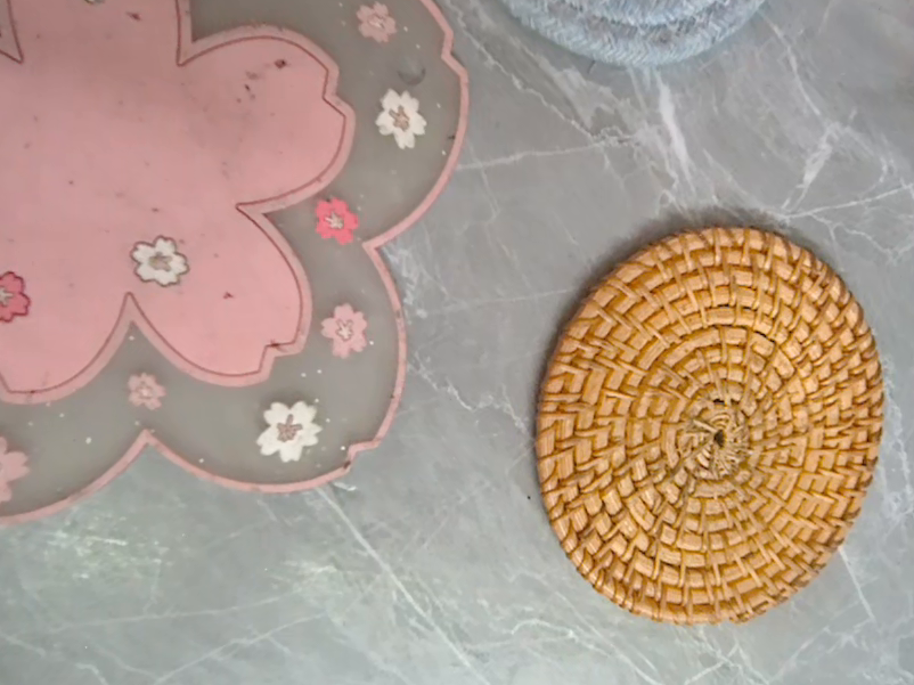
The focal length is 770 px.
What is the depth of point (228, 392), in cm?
18.0
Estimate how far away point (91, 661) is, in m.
0.181
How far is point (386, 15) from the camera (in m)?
0.178
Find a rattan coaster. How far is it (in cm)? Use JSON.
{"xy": [709, 400], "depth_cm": 21.4}
